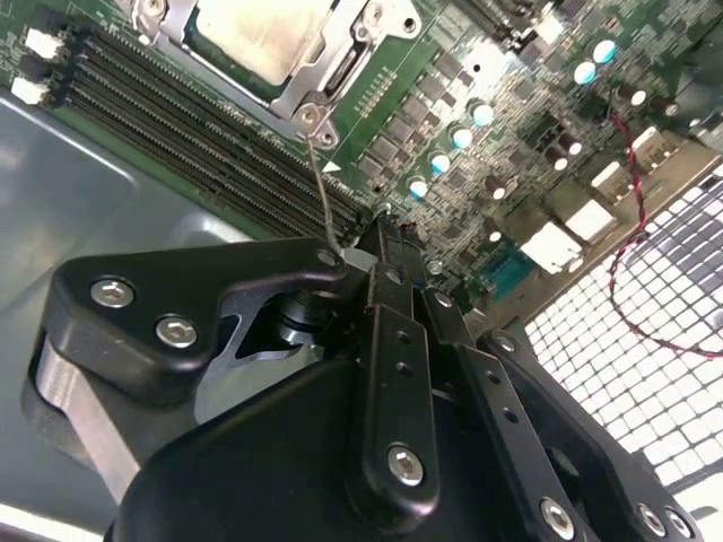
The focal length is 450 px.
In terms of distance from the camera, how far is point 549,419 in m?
0.099

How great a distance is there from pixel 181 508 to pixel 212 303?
0.117ft

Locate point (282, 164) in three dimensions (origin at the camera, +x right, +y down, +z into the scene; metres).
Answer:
(-0.034, -0.047, 0.202)

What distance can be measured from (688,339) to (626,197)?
0.244 feet

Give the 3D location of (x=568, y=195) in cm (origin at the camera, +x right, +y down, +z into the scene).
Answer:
(9.1, -3.2, 19.4)

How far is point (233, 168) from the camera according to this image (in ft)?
0.665

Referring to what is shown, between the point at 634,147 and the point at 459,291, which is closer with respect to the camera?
the point at 634,147

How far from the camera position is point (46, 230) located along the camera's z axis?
21.2cm

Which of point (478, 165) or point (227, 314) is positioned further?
point (478, 165)

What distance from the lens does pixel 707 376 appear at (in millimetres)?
130

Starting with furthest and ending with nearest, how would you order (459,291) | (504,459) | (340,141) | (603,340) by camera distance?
(459,291) → (340,141) → (603,340) → (504,459)

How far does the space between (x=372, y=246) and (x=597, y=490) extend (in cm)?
9.0

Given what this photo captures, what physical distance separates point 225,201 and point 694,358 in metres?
0.192

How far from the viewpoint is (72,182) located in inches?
7.74

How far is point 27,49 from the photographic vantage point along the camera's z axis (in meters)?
0.165

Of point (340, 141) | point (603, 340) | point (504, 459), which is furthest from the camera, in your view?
point (340, 141)

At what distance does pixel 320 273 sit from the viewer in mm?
104

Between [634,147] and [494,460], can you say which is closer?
[494,460]

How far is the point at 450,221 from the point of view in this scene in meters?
0.217

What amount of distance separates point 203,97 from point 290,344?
129 mm

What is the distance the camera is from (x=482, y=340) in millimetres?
115

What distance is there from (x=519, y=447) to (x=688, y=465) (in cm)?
8.4

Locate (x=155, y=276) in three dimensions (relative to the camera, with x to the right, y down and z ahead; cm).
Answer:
(-3.6, 0.1, 7.8)
